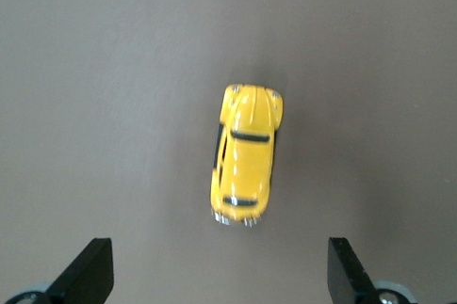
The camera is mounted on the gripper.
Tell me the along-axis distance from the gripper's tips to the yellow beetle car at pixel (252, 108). 111 mm more.
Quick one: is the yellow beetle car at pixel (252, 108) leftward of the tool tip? no
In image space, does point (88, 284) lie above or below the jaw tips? Point (88, 284) appears below the jaw tips in the camera image.
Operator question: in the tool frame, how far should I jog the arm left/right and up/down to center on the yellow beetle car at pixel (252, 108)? The gripper should go 17 mm to the right and 52 mm up.
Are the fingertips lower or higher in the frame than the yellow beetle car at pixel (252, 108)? The fingertips are lower in the frame.
